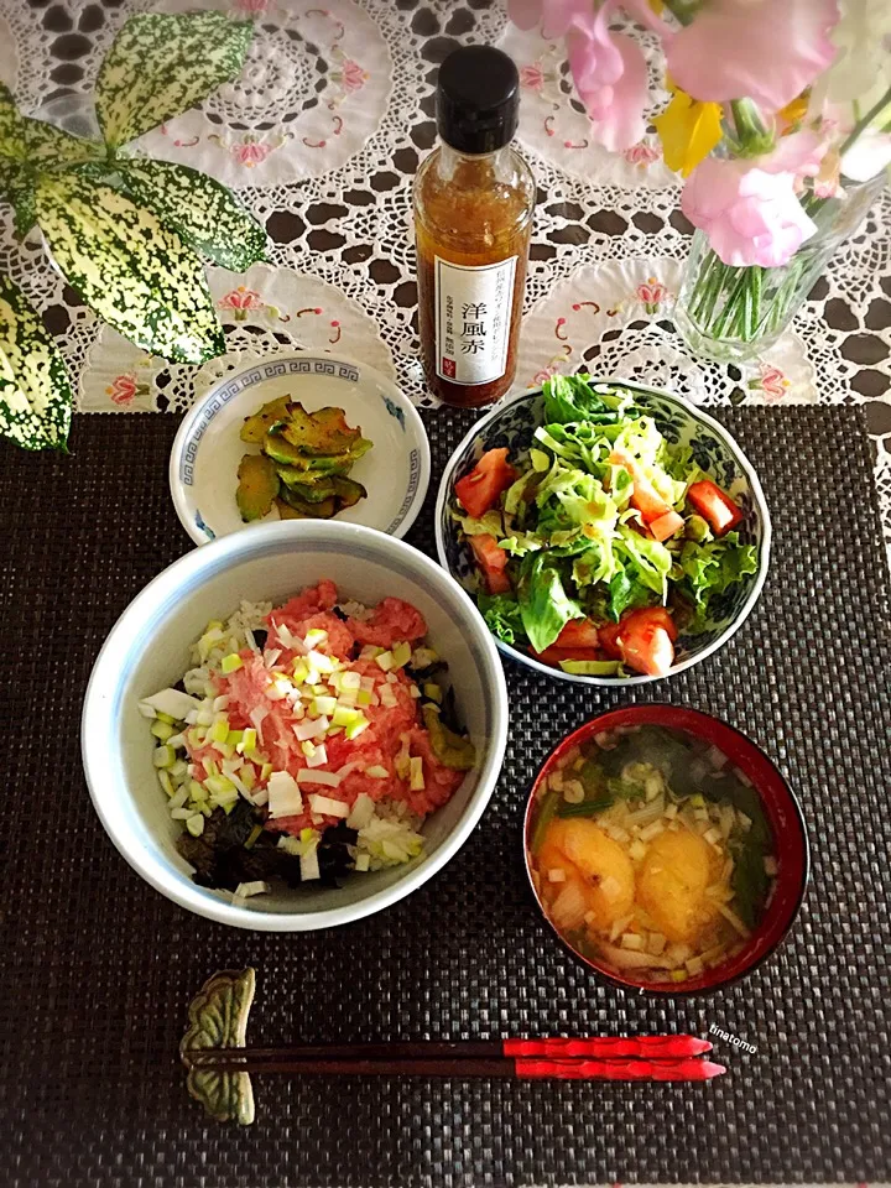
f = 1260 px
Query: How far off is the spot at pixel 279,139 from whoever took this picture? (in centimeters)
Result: ~71.3 centimeters
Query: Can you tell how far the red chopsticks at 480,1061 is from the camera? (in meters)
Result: ~0.513 meters
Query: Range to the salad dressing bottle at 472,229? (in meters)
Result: ~0.550 meters
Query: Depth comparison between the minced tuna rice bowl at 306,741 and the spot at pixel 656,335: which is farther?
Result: The spot at pixel 656,335
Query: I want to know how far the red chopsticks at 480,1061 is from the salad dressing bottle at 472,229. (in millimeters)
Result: ~352 millimeters
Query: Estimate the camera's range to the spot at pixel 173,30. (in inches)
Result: ~20.4 inches
